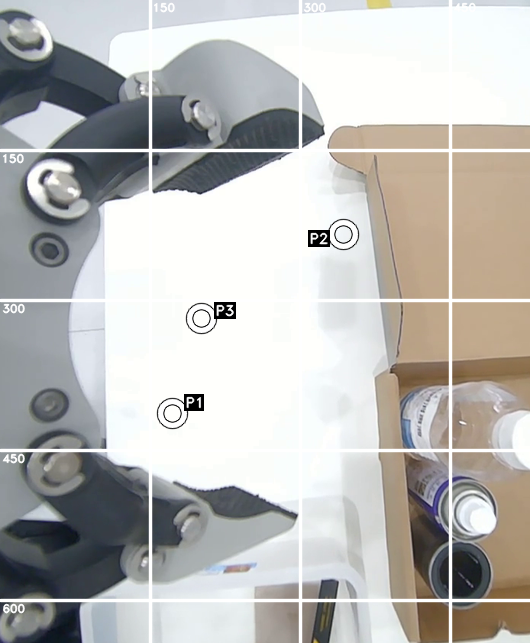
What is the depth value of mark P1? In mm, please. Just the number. 369
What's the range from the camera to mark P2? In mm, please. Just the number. 396
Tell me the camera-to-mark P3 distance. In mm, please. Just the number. 389
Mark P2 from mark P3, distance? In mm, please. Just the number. 175
